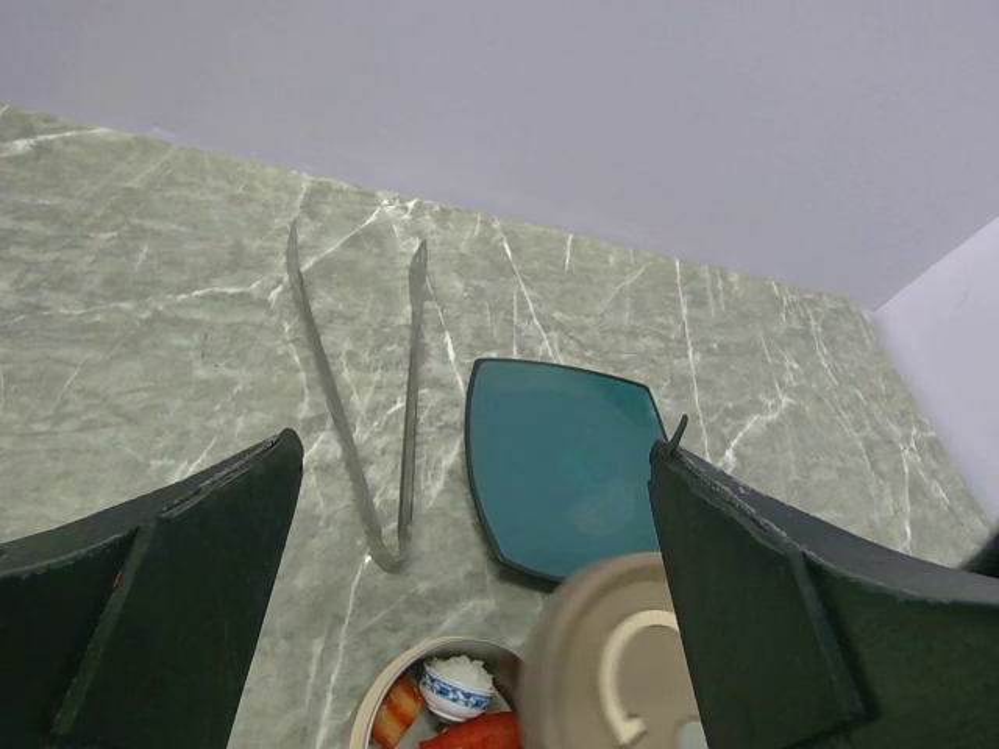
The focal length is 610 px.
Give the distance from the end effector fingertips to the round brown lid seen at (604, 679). Close to 0.141 m.
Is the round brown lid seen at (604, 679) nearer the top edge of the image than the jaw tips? No.
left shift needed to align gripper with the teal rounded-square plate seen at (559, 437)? no
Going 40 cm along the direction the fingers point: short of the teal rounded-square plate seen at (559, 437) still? no
